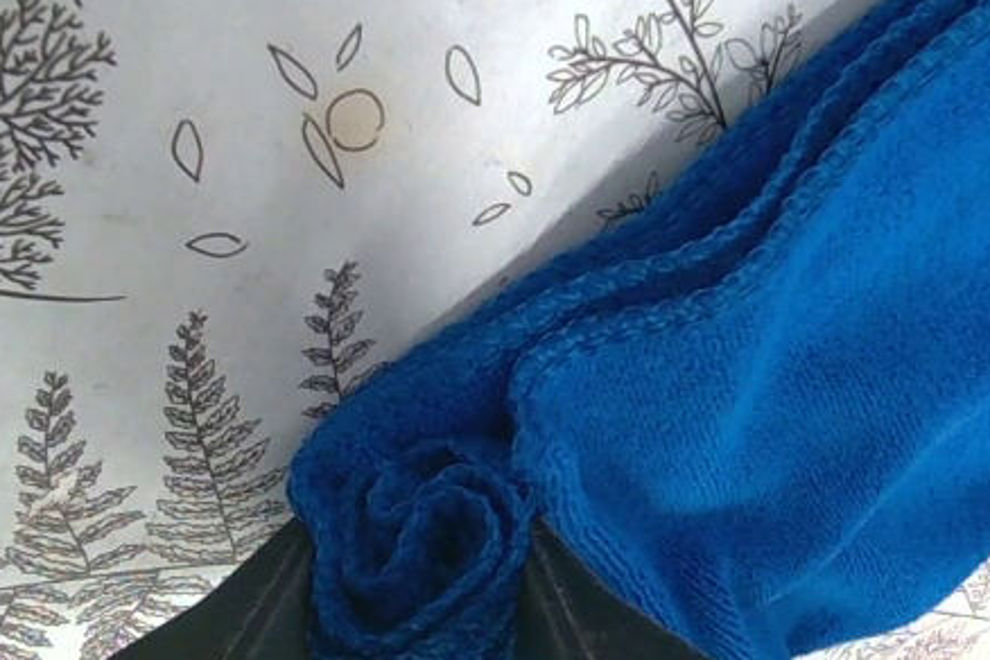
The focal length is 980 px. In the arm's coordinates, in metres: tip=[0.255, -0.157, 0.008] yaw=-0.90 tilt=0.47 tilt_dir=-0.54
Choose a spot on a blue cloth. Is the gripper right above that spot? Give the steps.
Blue cloth: pixel (783, 394)
Where the gripper would land: (414, 531)
Offset right in the picture ≈ 0.064 m
Offset up in the picture ≈ 0.009 m
Picture right, in the arm's axes = (cos(yaw), sin(yaw)) = (cos(-0.90), sin(-0.90)) = (0.622, -0.783)
Picture up, in the arm's axes = (-sin(yaw), cos(yaw)) = (0.783, 0.622)
Move = offset right * picture right + offset up * picture up = 0.064 * (0.622, -0.783) + 0.009 * (0.783, 0.622) = (0.047, -0.045) m
Target = tip + move = (0.255, -0.157) + (0.047, -0.045) = (0.302, -0.202) m
Length of the move = sqrt(0.047^2 + (-0.045)^2) = 0.065 m
Lined up (within 0.02 m)? 0.065 >= 0.02, so no
